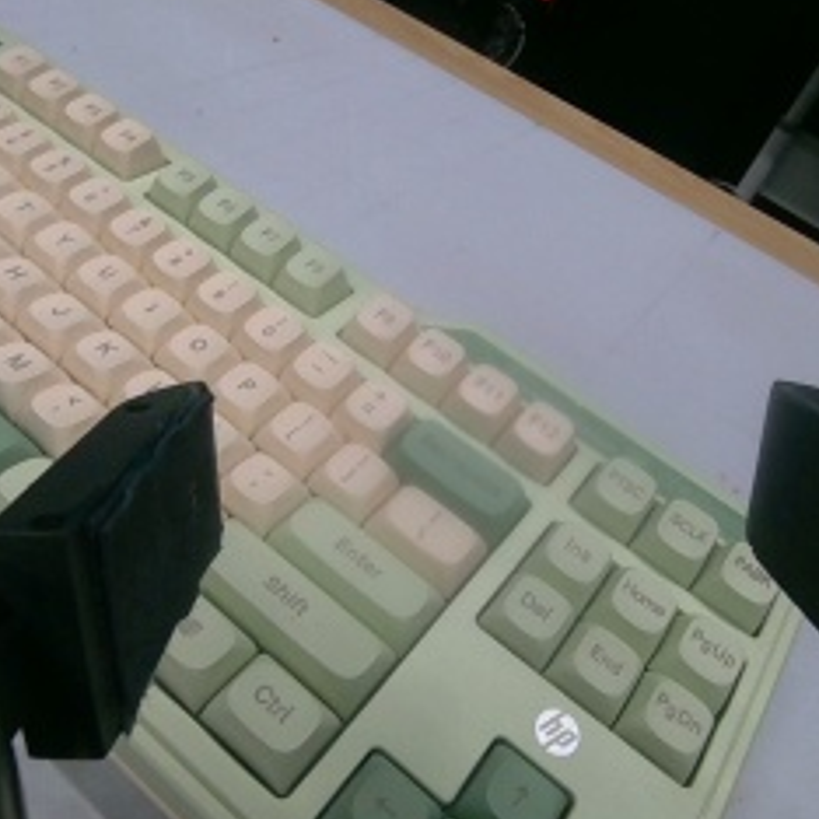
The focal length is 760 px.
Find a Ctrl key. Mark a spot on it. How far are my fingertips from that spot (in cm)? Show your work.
Where the fingertips would meet: pixel (485, 450), depth ≈ 11.2 cm
Ctrl key: pixel (264, 715), depth ≈ 14.8 cm
Forward = object depth − fingertip depth = 14.8 − 11.2 = 3.6 cm
Right of the fingertips ≈ -4.0 cm
Down from the fingertips ≈ 5.4 cm
Total distance = √(forward² + right² + down²) = √(3.6² + (-4.0)² + 5.4²) = 7.6 cm
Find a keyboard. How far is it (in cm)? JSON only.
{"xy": [481, 645], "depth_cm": 17.5}
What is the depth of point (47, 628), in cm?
6.6
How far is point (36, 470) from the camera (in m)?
0.17
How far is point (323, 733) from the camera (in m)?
0.15
